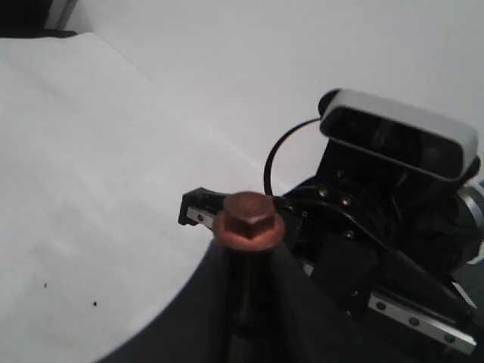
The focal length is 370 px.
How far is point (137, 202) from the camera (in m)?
0.445
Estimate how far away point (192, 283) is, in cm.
8.9
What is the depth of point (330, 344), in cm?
6.4
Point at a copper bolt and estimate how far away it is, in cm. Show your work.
Pixel: (249, 224)
Opposite edges: (215, 221), (282, 221)
Apparent size = 282 - 215 = 67 px
Actual size ≈ 1.8 cm
Depth = focal length × actual size / apparent size = 370 × 1.8 / 67 = 9.9 cm
